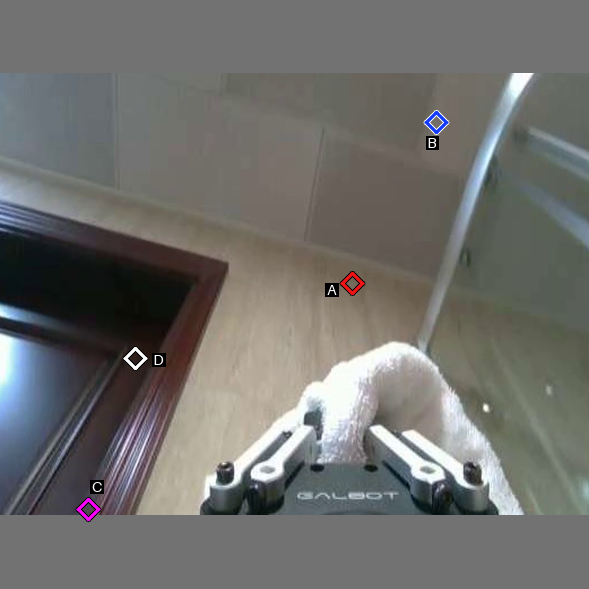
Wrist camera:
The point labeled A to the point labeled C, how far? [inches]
31.5
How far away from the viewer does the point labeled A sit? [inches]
44.1
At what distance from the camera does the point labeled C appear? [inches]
20.1
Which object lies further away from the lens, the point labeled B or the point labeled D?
point labeled B
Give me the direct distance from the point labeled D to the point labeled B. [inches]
37.2
